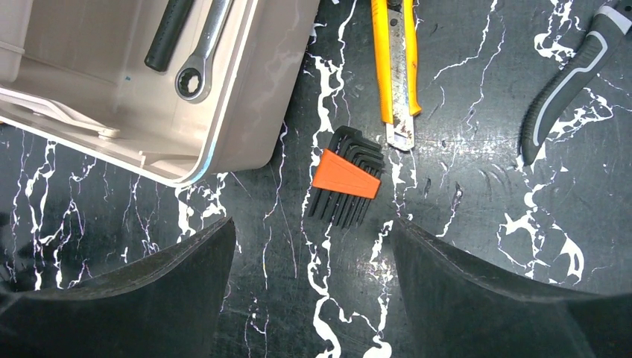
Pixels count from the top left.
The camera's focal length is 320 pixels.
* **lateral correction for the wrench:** Left: 9.7 centimeters.
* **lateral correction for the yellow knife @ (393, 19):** Right: 6.6 centimeters.
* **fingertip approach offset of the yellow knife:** 15.9 centimeters.
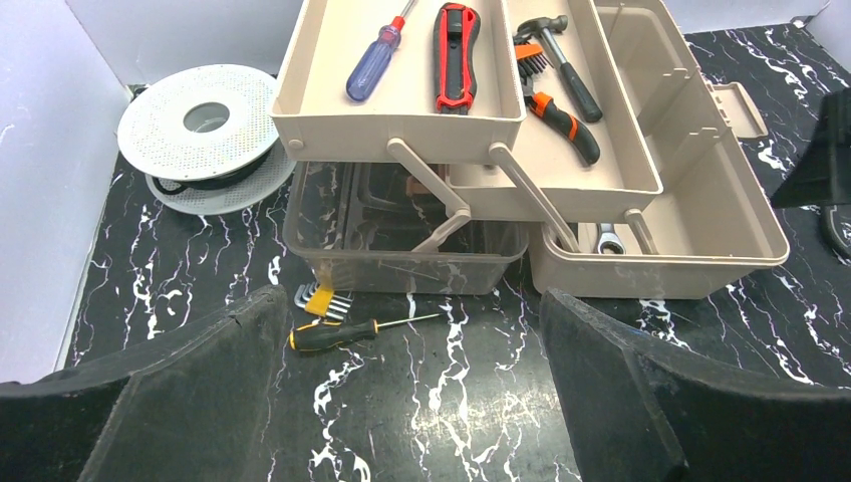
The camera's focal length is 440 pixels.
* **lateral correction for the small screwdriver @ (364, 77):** Left: 4.0 centimeters.
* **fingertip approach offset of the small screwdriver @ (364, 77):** 23.9 centimeters.
